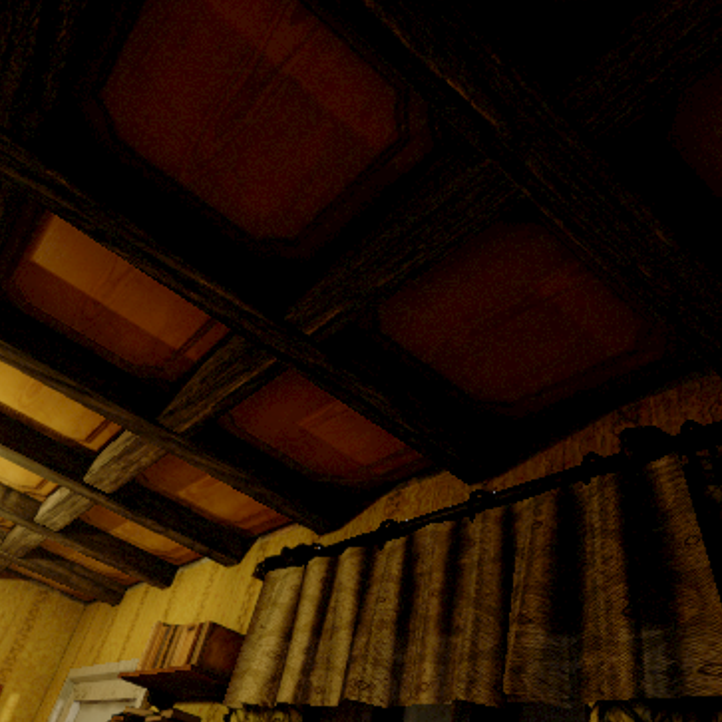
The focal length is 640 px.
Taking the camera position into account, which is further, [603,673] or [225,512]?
[225,512]

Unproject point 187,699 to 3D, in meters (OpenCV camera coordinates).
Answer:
(-0.80, 1.55, 2.82)

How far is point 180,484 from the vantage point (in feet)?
9.51

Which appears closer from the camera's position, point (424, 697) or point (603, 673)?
point (603, 673)

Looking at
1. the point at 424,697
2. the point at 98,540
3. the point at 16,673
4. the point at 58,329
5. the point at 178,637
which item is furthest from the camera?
the point at 16,673

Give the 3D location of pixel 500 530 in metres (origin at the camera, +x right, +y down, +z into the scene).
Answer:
(0.35, 0.43, 1.63)

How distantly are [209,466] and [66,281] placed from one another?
34.9 inches

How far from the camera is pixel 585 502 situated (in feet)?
4.83

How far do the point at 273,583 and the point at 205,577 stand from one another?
124 cm

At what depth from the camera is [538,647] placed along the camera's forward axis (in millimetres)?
1339

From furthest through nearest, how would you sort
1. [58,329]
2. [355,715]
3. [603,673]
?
[58,329], [355,715], [603,673]

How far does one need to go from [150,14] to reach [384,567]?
60.4 inches

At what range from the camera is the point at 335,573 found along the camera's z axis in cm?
210

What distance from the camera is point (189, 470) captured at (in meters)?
2.77

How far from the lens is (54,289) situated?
1.98 metres

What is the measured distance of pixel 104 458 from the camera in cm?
265

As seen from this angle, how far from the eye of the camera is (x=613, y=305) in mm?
1610

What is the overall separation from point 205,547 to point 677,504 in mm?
2390

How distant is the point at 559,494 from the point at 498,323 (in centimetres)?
47

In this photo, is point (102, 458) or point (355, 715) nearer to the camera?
point (355, 715)

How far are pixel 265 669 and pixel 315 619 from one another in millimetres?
258

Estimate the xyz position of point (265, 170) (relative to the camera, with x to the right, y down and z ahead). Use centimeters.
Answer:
(-23, -44, 149)

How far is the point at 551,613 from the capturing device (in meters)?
1.38
